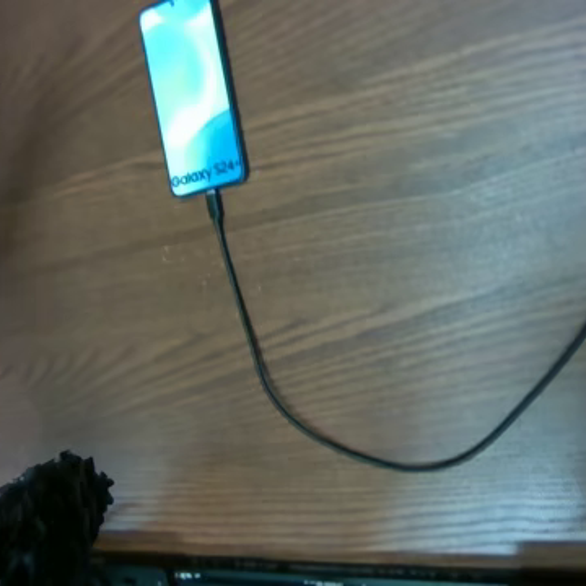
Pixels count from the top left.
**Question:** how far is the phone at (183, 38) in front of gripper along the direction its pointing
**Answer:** 397 mm forward.

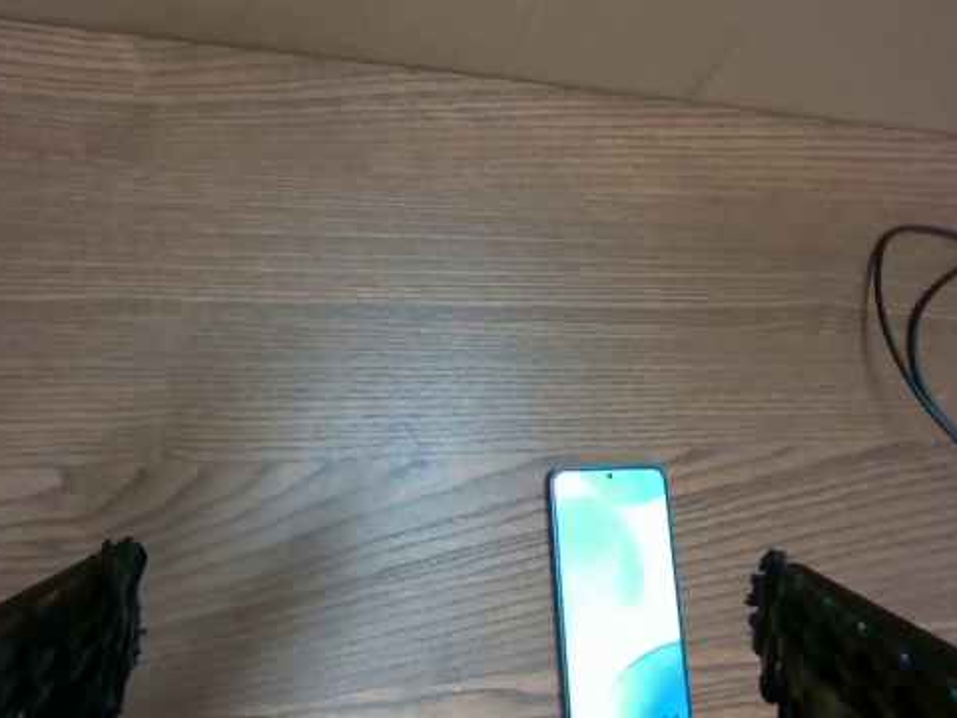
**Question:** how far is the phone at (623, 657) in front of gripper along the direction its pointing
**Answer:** 183 mm forward.

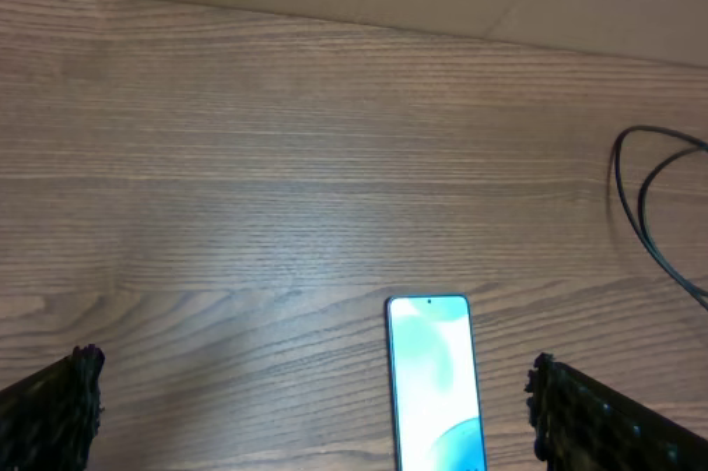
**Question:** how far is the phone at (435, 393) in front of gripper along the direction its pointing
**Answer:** 200 mm forward.

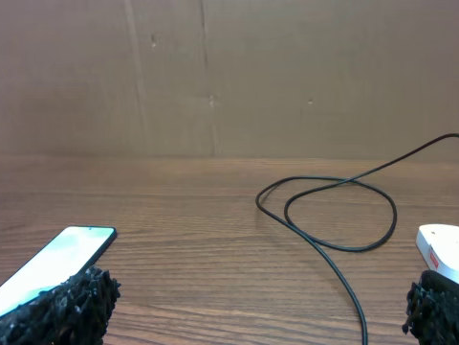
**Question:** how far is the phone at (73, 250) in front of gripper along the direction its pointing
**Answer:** 230 mm forward.

